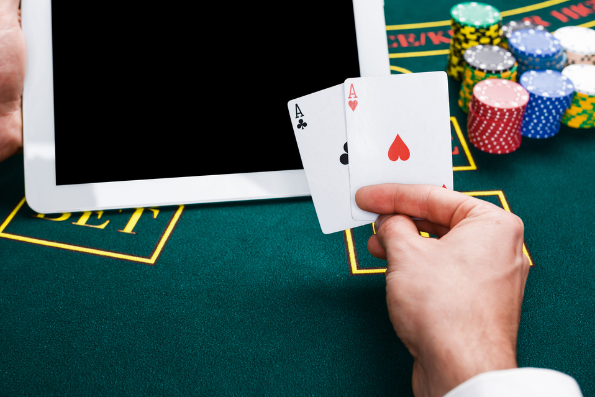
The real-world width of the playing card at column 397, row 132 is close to 60 mm.
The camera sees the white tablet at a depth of 424 mm.
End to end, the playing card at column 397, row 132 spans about 85 mm.
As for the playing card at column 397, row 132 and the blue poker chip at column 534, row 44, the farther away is the blue poker chip.
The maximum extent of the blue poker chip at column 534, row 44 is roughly 41 mm.
